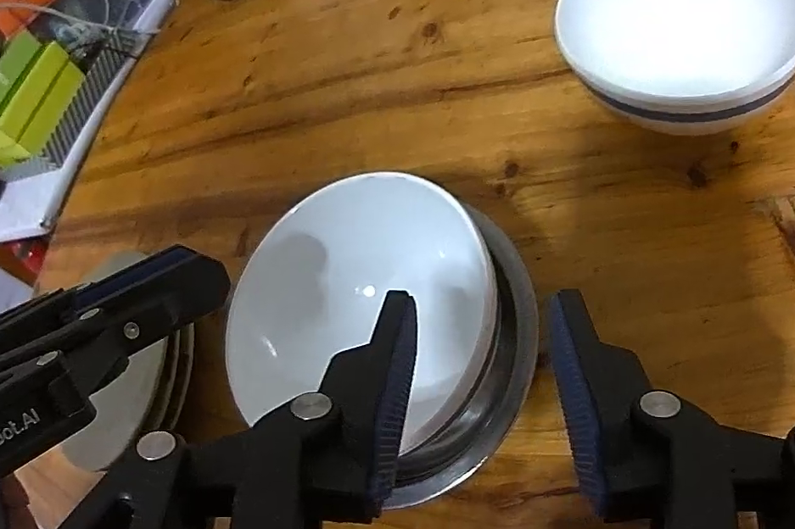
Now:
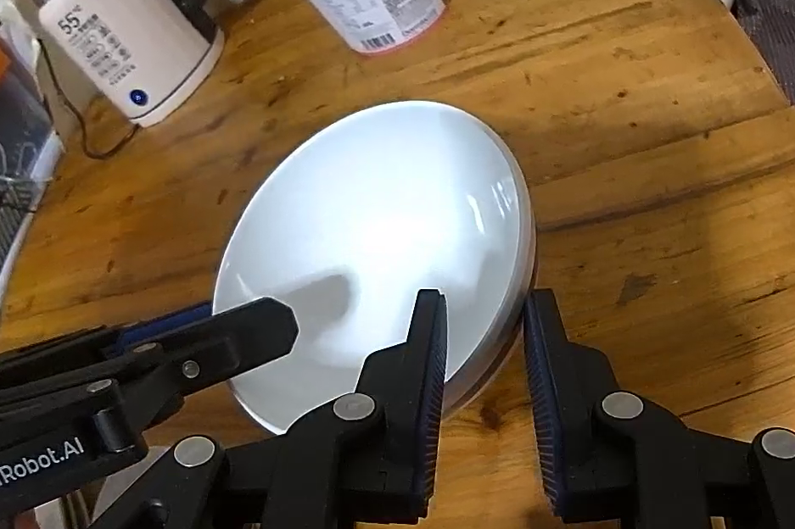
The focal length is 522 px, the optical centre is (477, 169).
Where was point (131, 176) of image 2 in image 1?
[273, 9]
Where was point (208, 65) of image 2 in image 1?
out of view
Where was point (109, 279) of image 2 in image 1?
[245, 92]
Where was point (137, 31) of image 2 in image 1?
out of view
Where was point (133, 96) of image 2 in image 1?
out of view
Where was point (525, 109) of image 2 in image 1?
out of view
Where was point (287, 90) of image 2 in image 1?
out of view
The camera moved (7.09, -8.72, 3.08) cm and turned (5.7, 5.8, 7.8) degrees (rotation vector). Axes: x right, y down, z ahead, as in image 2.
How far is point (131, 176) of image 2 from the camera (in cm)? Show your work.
Match in image 1: (273, 9)
Lens distortion: too large to triangulate
Depth by eye ≈ 42.6 cm
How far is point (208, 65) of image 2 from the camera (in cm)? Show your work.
Match in image 1: out of view, so can't triangulate
Depth by eye ≈ 47.9 cm
